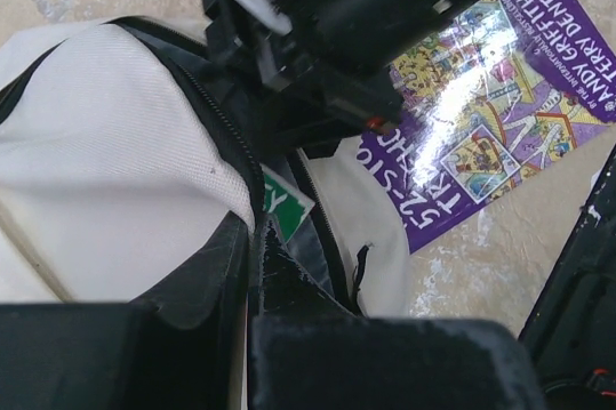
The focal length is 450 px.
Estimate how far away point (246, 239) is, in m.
0.117
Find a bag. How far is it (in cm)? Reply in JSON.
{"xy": [77, 169], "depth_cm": 21.1}
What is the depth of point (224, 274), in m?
0.092
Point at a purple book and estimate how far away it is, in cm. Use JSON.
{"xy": [513, 87], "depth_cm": 30.1}
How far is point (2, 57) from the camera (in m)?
0.291
